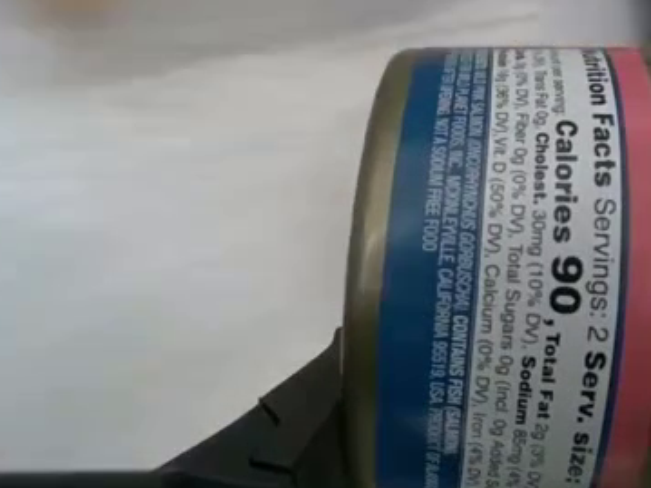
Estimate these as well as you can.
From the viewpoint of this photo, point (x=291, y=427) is 2.7 inches away.
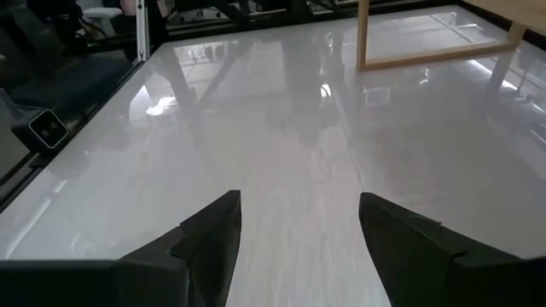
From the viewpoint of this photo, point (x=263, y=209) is 10.3 inches away.
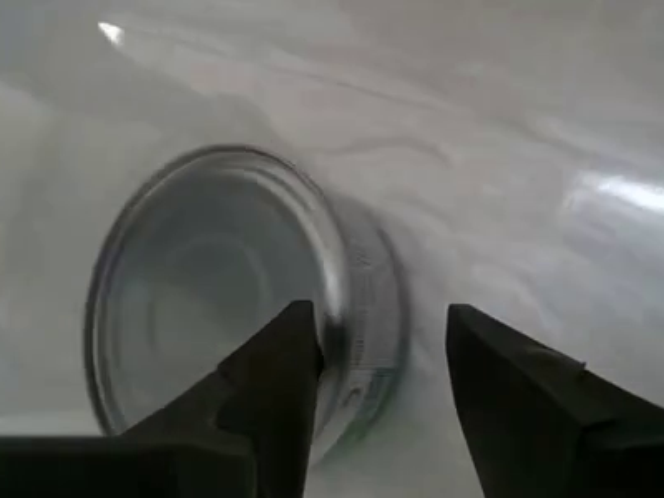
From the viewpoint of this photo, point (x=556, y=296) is 4.9 inches away.
